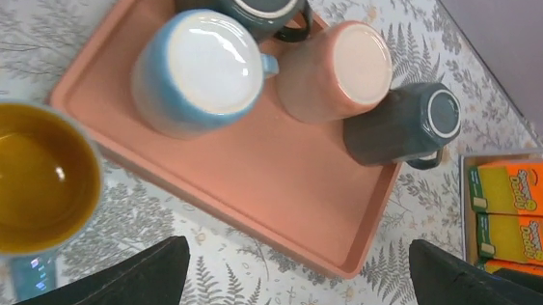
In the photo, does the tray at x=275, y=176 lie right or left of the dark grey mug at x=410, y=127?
Left.
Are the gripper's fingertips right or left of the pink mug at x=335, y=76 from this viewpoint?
Left.
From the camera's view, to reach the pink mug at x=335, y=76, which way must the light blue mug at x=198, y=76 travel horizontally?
Right.
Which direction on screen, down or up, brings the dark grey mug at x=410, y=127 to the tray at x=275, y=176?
Down.
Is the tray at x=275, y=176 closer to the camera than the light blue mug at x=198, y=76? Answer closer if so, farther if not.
Farther.
